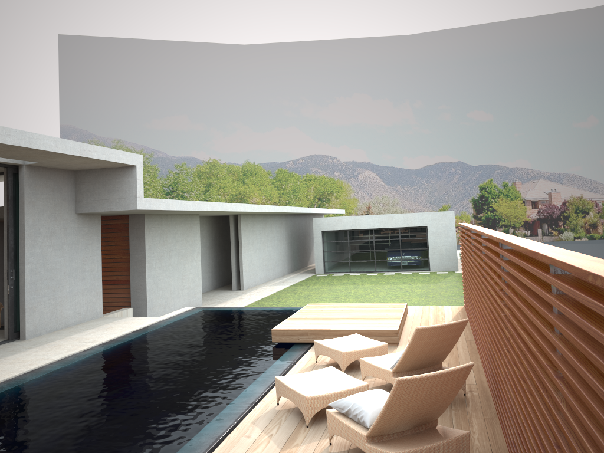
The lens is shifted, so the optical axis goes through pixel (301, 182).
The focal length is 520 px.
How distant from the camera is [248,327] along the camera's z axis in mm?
9820

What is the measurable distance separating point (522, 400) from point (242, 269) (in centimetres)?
1761

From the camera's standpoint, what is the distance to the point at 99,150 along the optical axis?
972 cm

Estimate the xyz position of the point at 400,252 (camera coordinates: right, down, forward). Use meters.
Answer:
(4.71, 3.36, 25.00)

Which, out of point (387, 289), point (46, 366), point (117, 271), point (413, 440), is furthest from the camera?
point (387, 289)

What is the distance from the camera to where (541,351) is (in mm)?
2619

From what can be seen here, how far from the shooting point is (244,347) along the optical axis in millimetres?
8284

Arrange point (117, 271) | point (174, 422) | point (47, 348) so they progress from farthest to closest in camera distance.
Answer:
point (117, 271), point (47, 348), point (174, 422)

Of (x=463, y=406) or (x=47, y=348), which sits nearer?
(x=463, y=406)

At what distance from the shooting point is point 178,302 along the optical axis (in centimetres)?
1528

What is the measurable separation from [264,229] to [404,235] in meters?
6.83

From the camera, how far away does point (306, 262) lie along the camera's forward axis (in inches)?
1192

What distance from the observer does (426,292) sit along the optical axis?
17.6m

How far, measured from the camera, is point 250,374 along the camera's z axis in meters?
6.76

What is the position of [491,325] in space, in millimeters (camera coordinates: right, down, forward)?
(1901, 1439, 5241)

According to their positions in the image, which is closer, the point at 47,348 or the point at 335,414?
the point at 335,414

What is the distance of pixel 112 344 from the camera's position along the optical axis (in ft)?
29.4

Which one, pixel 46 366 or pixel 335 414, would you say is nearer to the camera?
pixel 335 414

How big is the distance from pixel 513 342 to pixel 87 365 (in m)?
6.36

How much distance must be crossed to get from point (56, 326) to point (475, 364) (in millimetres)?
8063

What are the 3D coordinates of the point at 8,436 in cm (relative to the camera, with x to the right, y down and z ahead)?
(-285, 246, 506)

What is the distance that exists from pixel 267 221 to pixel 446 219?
8.38 meters

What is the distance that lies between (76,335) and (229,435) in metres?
6.22
